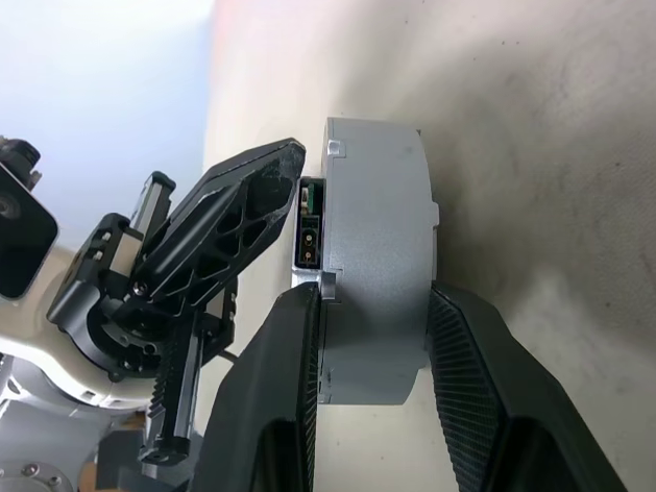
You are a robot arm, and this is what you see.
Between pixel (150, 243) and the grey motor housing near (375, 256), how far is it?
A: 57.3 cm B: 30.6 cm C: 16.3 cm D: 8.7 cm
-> D
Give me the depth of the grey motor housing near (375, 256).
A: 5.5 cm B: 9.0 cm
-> B
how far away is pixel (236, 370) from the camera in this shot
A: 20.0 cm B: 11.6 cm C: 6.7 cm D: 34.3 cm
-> C
